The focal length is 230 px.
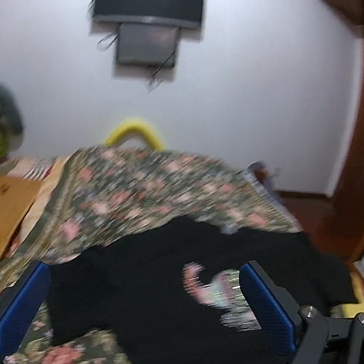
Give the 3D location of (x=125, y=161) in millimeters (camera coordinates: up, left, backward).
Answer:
(81, 213, -840)

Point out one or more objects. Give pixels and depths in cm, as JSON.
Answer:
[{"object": "bedspread", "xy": [143, 189], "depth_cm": 71.2}]

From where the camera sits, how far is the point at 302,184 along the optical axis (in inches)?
83.88

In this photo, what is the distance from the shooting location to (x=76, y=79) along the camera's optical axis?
1.339m

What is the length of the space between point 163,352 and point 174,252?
19.8cm

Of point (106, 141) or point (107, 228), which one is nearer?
point (107, 228)

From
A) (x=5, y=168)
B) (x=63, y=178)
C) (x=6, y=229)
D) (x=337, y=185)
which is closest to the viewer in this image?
(x=6, y=229)

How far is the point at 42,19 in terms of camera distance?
3.498 ft

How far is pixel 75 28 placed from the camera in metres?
1.170

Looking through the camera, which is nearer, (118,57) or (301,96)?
(118,57)

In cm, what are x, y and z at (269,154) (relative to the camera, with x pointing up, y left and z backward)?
(24.8, -77.7, -189.8)

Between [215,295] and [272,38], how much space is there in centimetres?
186.8

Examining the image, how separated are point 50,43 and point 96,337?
5.591 feet

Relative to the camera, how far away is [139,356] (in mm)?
193

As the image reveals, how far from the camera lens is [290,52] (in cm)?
152.1

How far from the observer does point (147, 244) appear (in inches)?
15.88

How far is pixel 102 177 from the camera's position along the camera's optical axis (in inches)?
29.07

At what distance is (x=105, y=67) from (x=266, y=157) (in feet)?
4.843
